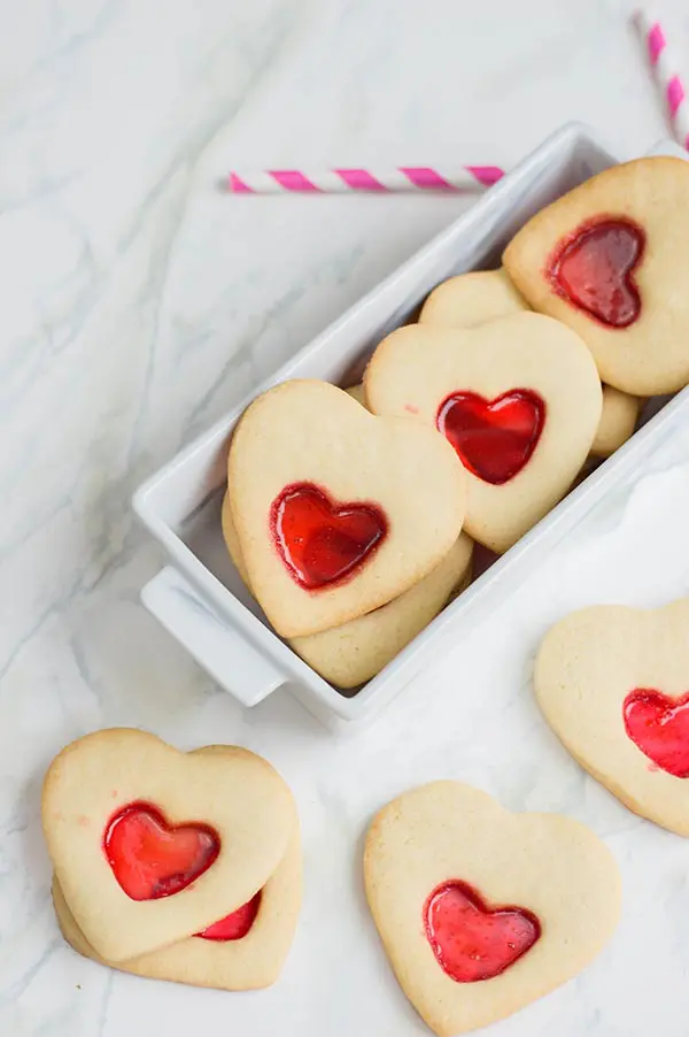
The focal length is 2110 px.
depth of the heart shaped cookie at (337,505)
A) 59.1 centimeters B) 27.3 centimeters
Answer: A)
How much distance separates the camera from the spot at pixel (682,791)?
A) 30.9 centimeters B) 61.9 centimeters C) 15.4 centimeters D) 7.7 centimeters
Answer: B)
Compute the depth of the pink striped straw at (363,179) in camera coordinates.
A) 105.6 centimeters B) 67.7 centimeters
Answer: B)
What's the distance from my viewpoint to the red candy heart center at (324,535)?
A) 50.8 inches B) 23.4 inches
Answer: B)
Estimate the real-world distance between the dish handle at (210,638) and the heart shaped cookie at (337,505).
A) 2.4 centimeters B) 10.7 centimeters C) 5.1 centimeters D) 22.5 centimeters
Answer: C)
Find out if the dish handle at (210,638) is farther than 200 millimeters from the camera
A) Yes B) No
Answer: A)
